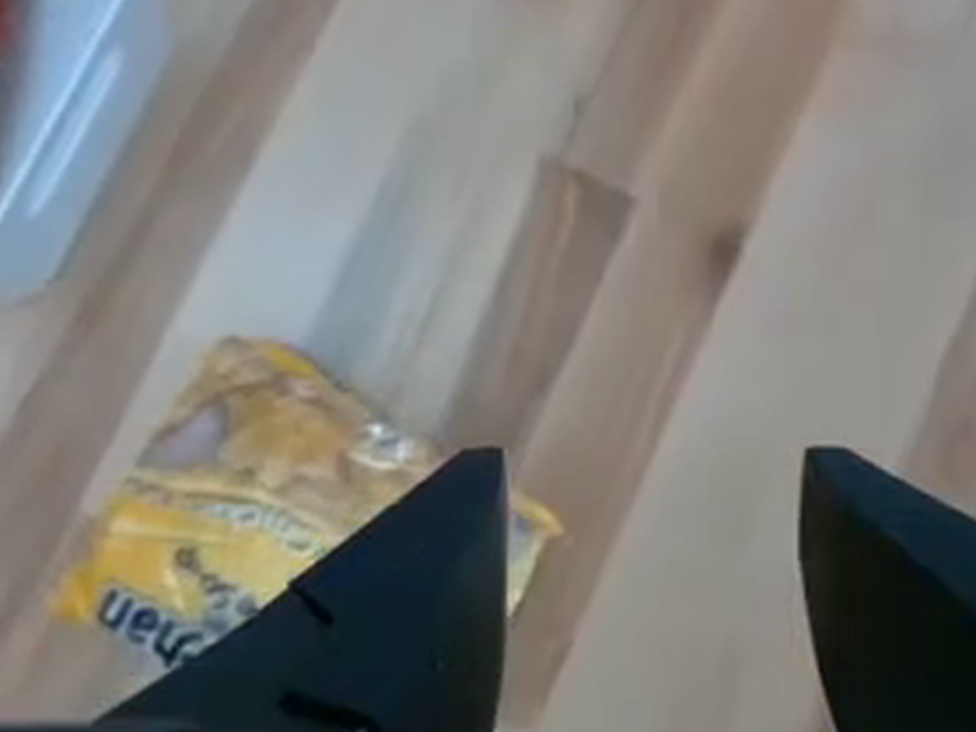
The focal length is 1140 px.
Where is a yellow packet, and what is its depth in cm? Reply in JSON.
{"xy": [278, 534], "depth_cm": 35.9}
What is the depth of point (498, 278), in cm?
41.3
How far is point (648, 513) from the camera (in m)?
0.407
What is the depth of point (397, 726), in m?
0.063
